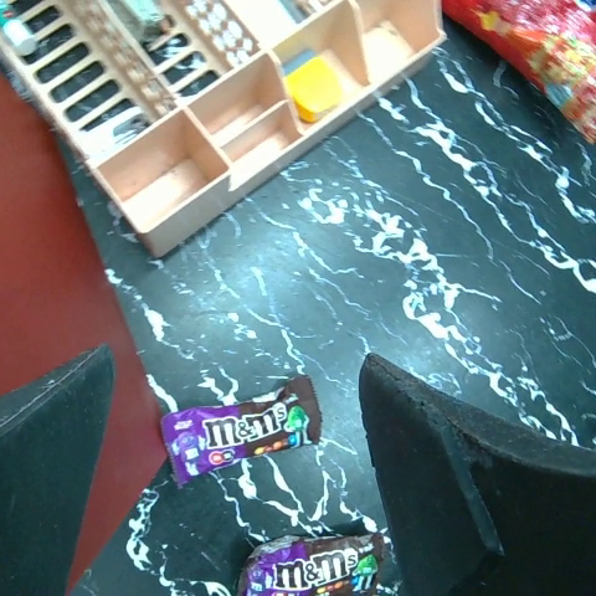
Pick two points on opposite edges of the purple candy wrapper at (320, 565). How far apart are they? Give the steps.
Physical size ≈ 11.5 cm
Opposite edges: (244, 568), (381, 564)
Size in pixels = sqrt((381 - 244)^2 + (568 - 564)^2) = 137 px
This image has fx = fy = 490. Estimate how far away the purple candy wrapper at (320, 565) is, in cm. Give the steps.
Distance from the camera = focal length * physical size / size in pixels = 490 * 11.5 / 137 = 41.1 cm
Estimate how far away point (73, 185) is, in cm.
44.2
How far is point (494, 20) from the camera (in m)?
0.45
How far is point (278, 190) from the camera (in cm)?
45.1
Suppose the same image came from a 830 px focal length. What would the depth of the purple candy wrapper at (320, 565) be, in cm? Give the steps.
Distance from the camera = focal length * physical size / size in pixels = 830 * 11.5 / 137 = 69.7 cm
